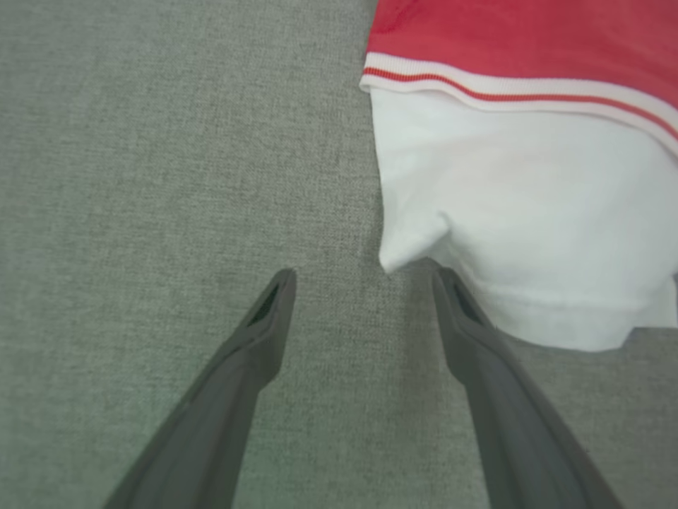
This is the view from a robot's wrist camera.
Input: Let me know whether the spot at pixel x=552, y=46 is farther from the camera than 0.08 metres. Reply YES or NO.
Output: YES
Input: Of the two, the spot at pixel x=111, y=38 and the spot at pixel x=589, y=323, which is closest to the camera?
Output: The spot at pixel x=589, y=323 is closer to the camera.
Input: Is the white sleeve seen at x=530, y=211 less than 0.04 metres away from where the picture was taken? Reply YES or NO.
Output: NO
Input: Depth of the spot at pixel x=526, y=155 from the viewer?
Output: It's roughly 0.112 metres from the lens.
